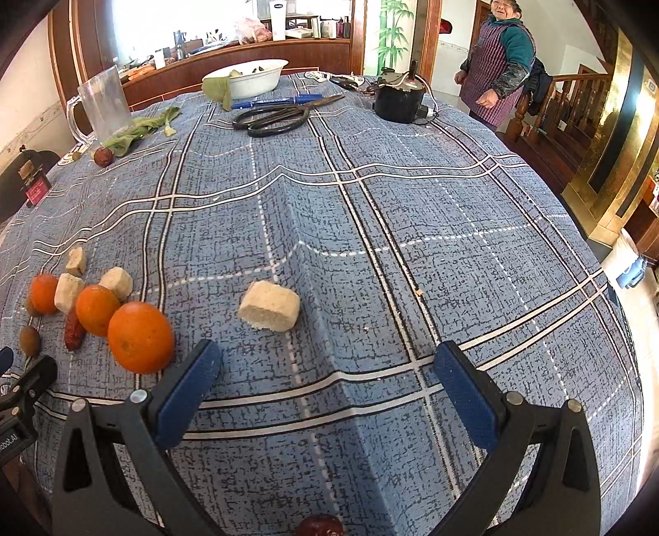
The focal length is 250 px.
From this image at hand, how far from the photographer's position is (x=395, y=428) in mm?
91

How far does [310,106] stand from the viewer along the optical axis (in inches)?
11.36

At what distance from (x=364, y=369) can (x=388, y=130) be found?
254 mm

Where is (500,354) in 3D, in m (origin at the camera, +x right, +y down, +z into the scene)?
(0.093, 0.044, 0.107)

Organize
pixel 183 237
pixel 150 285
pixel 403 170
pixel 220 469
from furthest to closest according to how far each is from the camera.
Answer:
1. pixel 403 170
2. pixel 183 237
3. pixel 150 285
4. pixel 220 469

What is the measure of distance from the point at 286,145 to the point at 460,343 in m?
0.222

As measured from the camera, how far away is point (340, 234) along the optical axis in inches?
6.14

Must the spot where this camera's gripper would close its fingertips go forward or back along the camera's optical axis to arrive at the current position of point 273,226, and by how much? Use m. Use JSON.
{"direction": "forward", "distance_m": 0.025}

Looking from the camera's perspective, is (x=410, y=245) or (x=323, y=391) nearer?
(x=323, y=391)

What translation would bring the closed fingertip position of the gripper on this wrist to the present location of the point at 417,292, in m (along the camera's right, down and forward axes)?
(0.048, -0.025, 0.002)

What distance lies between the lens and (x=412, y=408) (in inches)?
3.80

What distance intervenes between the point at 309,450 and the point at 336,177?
183 millimetres

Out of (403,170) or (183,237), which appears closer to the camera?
(183,237)

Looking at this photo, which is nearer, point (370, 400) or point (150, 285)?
point (370, 400)

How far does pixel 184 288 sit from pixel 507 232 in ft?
0.752

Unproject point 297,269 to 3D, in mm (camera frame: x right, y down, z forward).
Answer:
(-15, -1, 128)

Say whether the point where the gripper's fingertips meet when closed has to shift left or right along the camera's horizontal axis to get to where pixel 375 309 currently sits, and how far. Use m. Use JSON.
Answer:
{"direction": "right", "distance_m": 0.024}

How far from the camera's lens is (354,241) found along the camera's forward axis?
0.153 metres

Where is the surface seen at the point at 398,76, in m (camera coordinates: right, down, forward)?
(0.091, -0.247, 0.239)

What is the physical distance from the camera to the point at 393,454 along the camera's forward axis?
0.270 feet

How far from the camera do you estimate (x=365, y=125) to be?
9.98 inches

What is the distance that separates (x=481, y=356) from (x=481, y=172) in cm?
18.9

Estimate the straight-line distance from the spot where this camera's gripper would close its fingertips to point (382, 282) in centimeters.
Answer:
4.3

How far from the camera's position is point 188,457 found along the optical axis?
7.8 centimetres

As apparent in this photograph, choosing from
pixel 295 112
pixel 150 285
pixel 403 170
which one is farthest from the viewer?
pixel 295 112

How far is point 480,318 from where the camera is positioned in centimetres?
12.0

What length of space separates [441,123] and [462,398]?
1.014ft
